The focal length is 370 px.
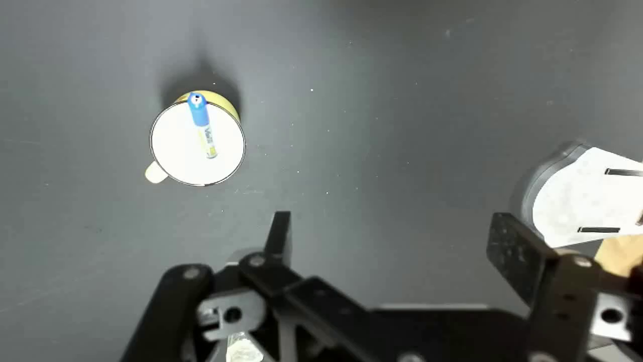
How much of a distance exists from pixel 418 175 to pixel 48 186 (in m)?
0.501

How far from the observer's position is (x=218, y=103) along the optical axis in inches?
16.38

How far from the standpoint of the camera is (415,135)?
0.540 metres

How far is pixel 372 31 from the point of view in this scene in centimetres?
46.7

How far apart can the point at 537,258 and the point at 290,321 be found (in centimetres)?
8.9

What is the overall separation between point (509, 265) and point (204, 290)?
113mm

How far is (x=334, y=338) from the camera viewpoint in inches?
3.09

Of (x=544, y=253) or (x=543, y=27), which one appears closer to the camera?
(x=544, y=253)

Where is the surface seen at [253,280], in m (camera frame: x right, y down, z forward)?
(-0.020, 0.028, 0.106)

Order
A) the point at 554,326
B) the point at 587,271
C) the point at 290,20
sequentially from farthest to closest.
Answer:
the point at 290,20 > the point at 587,271 > the point at 554,326

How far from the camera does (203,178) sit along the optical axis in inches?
15.91

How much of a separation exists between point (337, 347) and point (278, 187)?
455mm

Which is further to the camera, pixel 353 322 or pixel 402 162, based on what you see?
pixel 402 162

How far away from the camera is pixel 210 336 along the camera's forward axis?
0.367 feet

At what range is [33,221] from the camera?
474 mm

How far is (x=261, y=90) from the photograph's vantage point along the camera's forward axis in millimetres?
467

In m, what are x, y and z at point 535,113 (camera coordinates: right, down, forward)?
(0.325, -0.106, 0.568)

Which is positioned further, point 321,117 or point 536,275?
point 321,117

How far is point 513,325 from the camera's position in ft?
0.295

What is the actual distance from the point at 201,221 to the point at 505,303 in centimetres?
60.9

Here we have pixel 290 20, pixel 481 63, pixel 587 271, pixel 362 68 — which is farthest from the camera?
pixel 481 63

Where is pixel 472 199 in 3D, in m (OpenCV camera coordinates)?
(0.247, 0.028, 0.609)

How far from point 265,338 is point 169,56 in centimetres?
40.6
